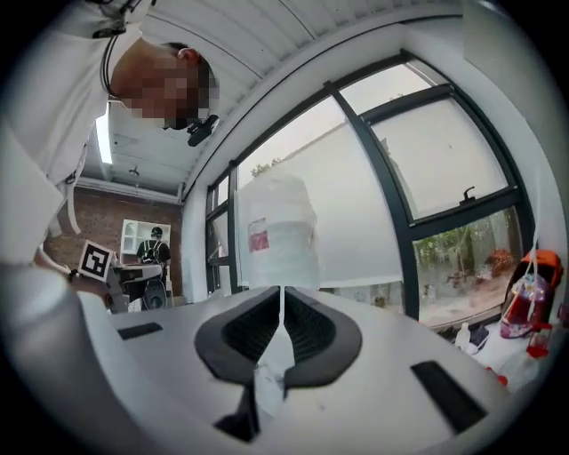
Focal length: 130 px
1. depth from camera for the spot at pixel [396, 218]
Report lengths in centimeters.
59.8 cm.
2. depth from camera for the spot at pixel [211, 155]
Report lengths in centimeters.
184.4 cm.
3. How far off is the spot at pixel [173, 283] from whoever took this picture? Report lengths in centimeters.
233.5 cm.
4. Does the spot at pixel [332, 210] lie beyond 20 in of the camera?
Yes.
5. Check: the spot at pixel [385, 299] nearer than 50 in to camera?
Yes.
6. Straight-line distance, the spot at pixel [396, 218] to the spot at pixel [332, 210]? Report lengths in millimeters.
416 mm.
